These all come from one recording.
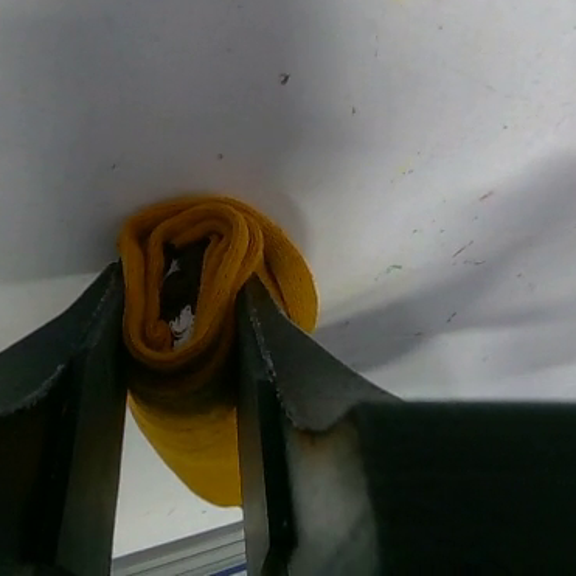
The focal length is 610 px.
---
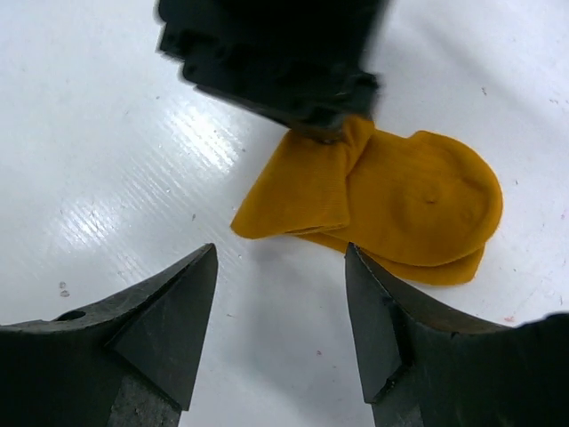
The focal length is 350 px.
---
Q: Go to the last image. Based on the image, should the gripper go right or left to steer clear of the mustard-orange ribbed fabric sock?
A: left
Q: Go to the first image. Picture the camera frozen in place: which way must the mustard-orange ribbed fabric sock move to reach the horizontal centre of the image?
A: right
